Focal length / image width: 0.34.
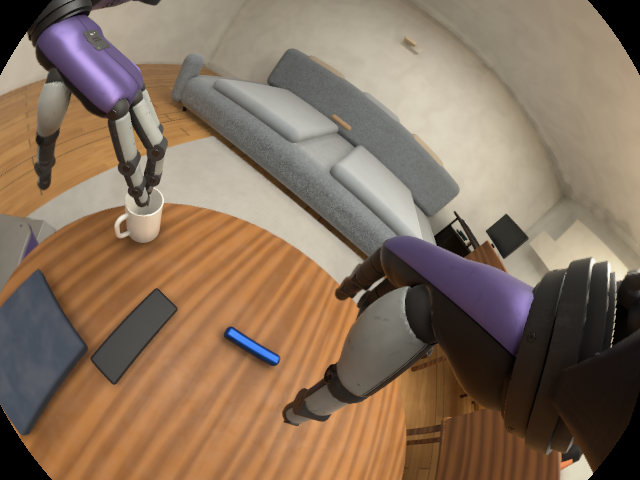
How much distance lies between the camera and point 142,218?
0.322 m

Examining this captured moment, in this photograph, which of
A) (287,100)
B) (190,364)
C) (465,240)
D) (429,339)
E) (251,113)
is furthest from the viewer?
(465,240)

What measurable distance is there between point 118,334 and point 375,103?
2881 millimetres

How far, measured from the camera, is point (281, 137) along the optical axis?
4.666 feet

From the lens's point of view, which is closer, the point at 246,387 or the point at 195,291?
the point at 246,387

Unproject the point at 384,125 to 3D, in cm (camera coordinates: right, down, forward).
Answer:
(78.0, -138.5, 229.4)

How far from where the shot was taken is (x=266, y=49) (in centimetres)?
241.2

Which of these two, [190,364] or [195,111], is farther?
[195,111]

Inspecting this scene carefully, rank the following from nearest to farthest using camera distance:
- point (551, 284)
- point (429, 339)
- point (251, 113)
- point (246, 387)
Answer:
point (551, 284) → point (429, 339) → point (246, 387) → point (251, 113)

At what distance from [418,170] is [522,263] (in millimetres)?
2326

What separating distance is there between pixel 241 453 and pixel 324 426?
199 mm

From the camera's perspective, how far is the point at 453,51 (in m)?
1.736

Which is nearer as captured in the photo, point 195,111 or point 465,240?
point 195,111

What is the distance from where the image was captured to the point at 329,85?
220.6cm

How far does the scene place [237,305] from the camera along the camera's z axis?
1.464 ft

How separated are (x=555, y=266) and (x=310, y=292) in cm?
316.9

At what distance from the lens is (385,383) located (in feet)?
0.393

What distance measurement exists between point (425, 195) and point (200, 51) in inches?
170.98

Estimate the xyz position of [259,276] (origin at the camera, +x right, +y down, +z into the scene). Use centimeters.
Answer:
(-15.4, 9.3, 53.2)

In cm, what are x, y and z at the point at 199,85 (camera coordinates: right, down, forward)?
(-101.4, -130.0, 129.9)

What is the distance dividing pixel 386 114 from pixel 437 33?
5.300 feet

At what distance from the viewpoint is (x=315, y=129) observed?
5.674 feet

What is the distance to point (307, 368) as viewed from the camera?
17.54 inches
